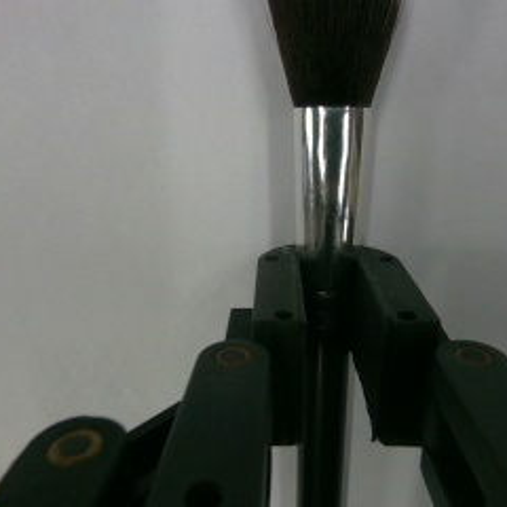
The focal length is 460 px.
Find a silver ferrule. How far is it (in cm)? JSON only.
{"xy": [328, 125], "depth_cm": 8.2}
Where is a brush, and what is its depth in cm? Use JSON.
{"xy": [332, 32], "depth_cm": 7.8}
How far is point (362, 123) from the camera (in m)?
0.084
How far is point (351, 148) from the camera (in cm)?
8.4
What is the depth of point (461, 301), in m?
0.111
